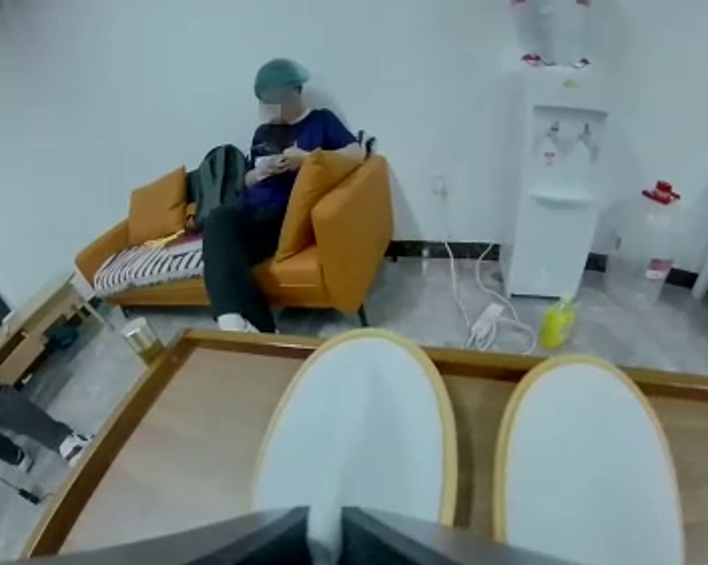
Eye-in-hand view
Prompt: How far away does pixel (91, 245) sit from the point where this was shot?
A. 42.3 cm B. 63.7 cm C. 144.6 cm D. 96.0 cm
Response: C

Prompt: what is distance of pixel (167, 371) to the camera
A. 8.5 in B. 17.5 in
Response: A

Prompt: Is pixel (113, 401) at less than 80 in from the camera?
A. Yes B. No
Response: A

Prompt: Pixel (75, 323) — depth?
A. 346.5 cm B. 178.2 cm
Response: B

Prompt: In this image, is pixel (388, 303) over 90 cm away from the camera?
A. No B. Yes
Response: B

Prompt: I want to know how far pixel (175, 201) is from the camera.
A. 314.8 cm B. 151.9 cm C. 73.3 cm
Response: B

